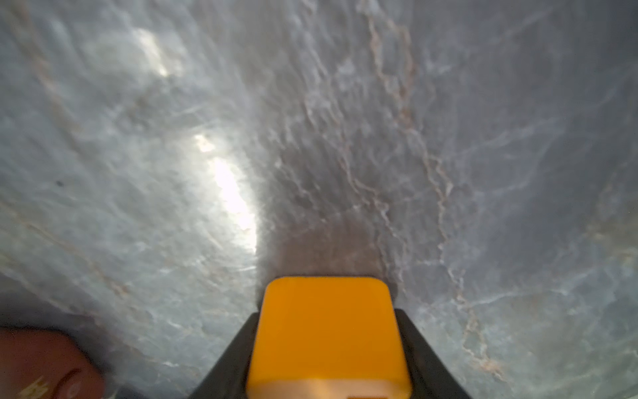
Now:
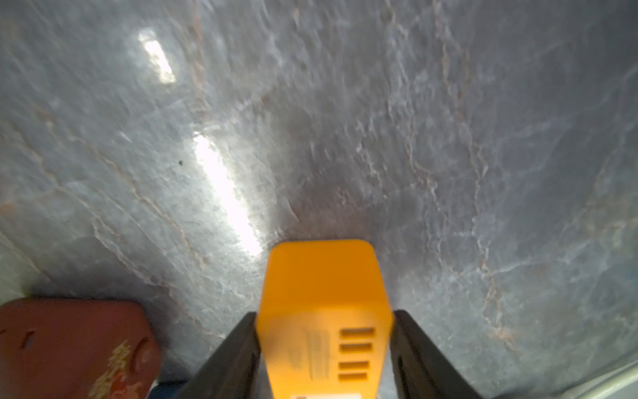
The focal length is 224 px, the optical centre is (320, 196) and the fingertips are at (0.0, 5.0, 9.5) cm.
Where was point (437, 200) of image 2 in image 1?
[390, 225]
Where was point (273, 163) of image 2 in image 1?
[174, 182]
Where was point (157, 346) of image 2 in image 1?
[97, 373]
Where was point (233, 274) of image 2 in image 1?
[161, 304]
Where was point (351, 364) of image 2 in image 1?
out of view
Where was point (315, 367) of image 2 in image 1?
out of view
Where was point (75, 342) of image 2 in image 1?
out of view
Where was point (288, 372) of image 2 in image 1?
out of view
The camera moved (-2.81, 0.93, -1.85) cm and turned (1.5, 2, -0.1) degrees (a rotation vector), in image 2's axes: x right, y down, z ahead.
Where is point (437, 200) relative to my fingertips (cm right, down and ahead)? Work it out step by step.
In image 1: (390, 225)
Lens distortion: small
Without the rotation = (390, 225) rotated by (-1.5, -2, 0.1) degrees = (382, 231)
Shift in x = 382 - 437 = -55 px
Pixels from centre = 382 - 320 = 62 px
Depth = (focal length * move right - pixels from centre * move ahead) / shift = (224 * (-2.81) - 62 * (-1.85)) / (-55) = (-629.44 - (-114.7)) / (-55) = -514.74 / (-55) = 9.4 cm
Right of the camera = (x - centre x) * depth / focal length = (437 - 320) * 9.4 / 224 = 4.9 cm
Down from the camera = (y - centre y) * depth / focal length = (200 - 196) * 9.4 / 224 = 0.2 cm
From the fingertips = (right, down, depth) - fingertips = (4.9, 0.2, 9.4) - (0.0, 5.0, 9.5) = (4.9, -4.8, -0.1) cm
Between the fingers? no
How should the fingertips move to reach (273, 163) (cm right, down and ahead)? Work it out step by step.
In image 1: (174, 182)
Lens distortion: small
Without the rotation = (174, 182) rotated by (-1.5, -2, 0.1) degrees = (163, 187)
Shift in x = 163 - 273 = -110 px
Pixels from centre = 163 - 320 = -157 px
Depth = (focal length * move right - pixels from centre * move ahead) / shift = (224 * (-2.81) - (-157) * (-1.85)) / (-110) = (-629.44 - 290.45) / (-110) = -919.89 / (-110) = 8.4 cm
Right of the camera = (x - centre x) * depth / focal length = (273 - 320) * 8.4 / 224 = -1.8 cm
Down from the camera = (y - centre y) * depth / focal length = (163 - 196) * 8.4 / 224 = -1.2 cm
From the fingertips = (right, down, depth) - fingertips = (-1.8, -1.2, 8.4) - (0.0, 5.0, 9.5) = (-1.8, -6.2, -1.1) cm
Between the fingers? no
